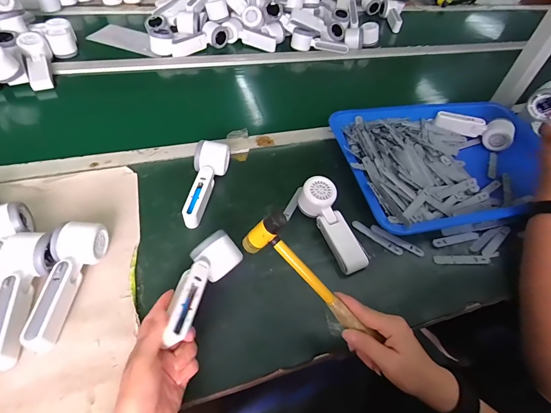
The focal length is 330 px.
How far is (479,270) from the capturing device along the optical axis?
535mm

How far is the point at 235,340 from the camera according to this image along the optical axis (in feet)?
1.485

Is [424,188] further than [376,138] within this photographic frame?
No

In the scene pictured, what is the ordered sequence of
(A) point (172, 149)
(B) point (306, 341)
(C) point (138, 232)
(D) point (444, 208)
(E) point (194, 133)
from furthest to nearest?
(E) point (194, 133)
(A) point (172, 149)
(D) point (444, 208)
(C) point (138, 232)
(B) point (306, 341)

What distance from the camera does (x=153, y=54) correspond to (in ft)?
2.805

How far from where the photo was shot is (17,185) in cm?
55.5

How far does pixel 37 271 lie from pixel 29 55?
23.39 inches

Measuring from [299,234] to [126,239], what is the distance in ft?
0.903

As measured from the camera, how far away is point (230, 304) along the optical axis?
468 millimetres

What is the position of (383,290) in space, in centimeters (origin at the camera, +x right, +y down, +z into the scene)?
(16.5, 12.7, 49.8)

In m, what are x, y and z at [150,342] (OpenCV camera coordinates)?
(-0.131, 0.143, 0.354)

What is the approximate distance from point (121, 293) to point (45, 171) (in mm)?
289

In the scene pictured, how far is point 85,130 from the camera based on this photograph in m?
0.866

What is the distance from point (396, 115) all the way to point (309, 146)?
238 mm

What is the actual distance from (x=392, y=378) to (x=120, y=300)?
0.356 metres

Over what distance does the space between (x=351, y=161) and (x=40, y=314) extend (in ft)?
1.720

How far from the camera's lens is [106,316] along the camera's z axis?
1.452 ft

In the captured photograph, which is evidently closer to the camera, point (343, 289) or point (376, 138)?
point (343, 289)

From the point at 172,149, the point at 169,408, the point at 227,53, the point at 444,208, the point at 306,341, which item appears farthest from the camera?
the point at 227,53

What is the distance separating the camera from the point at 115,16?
1.068 meters

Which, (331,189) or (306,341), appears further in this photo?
(331,189)

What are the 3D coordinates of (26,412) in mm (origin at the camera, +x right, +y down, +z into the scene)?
(-274, 226, 377)

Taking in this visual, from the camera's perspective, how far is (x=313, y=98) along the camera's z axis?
1.867 metres
